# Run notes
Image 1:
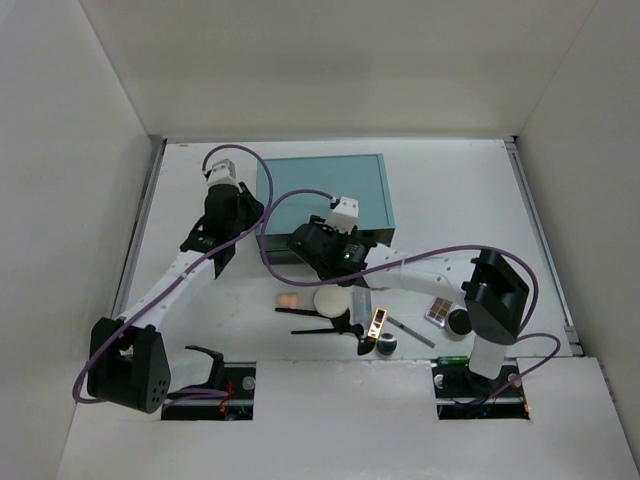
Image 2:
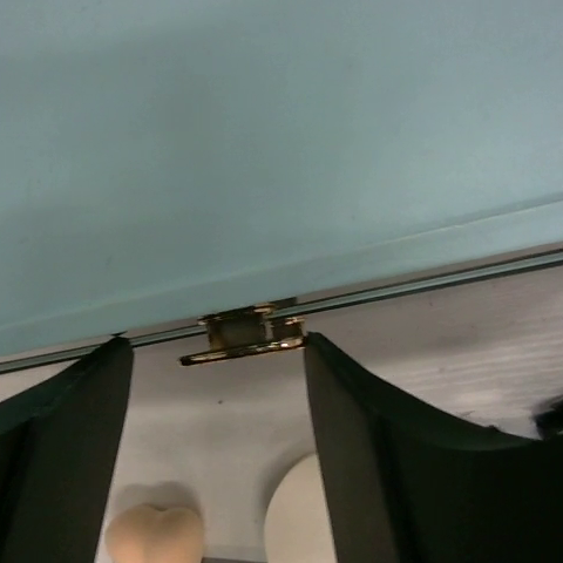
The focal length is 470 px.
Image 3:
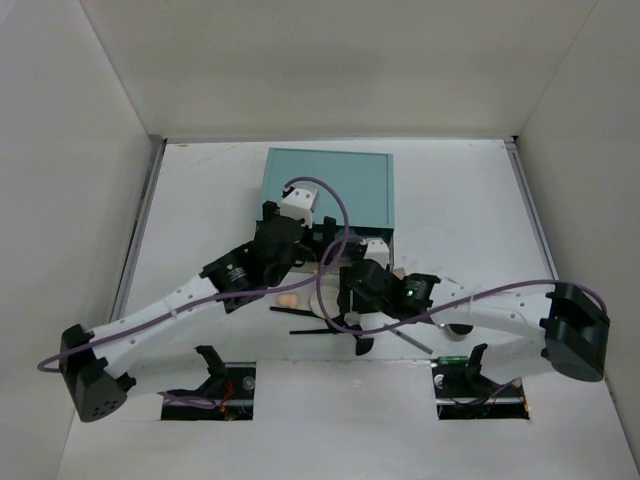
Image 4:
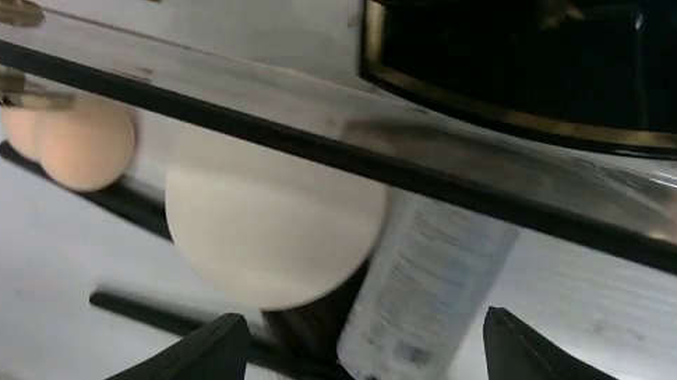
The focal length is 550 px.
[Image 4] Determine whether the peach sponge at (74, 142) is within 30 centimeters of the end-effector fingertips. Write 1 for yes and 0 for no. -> 1
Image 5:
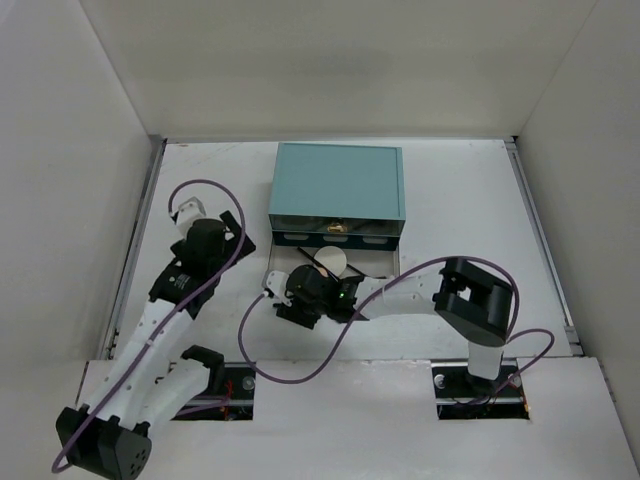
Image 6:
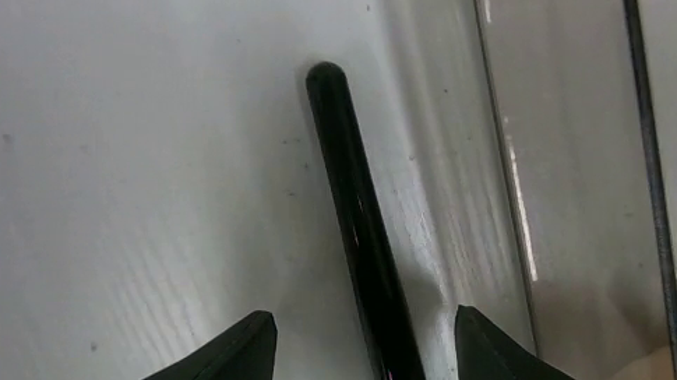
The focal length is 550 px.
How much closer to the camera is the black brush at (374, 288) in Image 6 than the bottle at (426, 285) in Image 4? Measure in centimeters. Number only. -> 3.2
